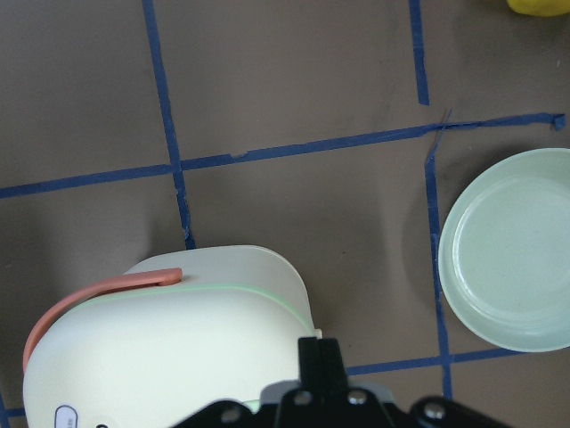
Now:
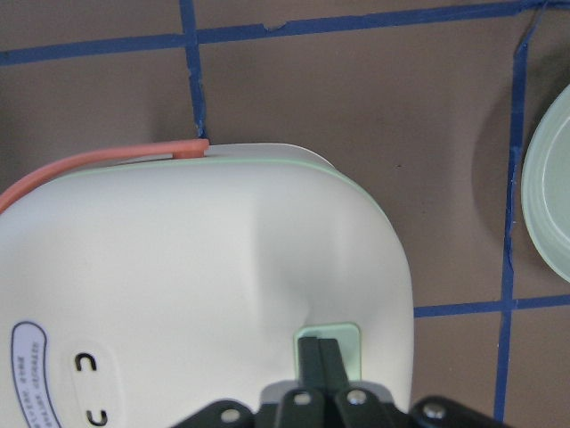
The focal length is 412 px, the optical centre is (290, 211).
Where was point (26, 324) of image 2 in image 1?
[64, 407]
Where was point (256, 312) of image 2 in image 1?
[213, 392]
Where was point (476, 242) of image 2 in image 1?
[412, 309]
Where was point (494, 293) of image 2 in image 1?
[433, 350]
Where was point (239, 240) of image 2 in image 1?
[199, 344]
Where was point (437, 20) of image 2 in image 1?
[362, 144]
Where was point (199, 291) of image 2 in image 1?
[174, 379]
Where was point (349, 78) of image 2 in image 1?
[298, 189]
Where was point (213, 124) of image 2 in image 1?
[196, 228]
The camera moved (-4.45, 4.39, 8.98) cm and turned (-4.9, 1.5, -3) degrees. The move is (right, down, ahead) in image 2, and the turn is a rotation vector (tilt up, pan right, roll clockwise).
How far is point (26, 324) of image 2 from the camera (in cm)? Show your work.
Match in image 1: (64, 407)
Lens distortion: small
Corrected for the turn = (64, 407) rotated by (4.9, -1.5, 3) degrees = (49, 356)
Disparity in y = 356 - 324 = 32 px
Pixels from centre = 356 - 211 = 145 px
Depth = (focal length * move down - pixels from centre * move ahead) / disparity = (412 * 4.39 - 145 * 8.98) / 32 = (1808.68 - 1302.1) / 32 = 506.58 / 32 = 15.8 cm
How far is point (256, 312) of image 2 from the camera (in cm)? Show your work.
Match in image 1: (213, 392)
Lens distortion: small
Corrected for the turn = (213, 392) rotated by (4.9, -1.5, 3) degrees = (196, 348)
Disparity in x = 196 - 256 = -60 px
Pixels from centre = 196 - 290 = -94 px
Depth = (focal length * move right - pixels from centre * move ahead) / disparity = (412 * (-4.45) - (-94) * 8.98) / (-60) = (-1833.4 - (-844.12)) / (-60) = -989.28 / (-60) = 16.5 cm
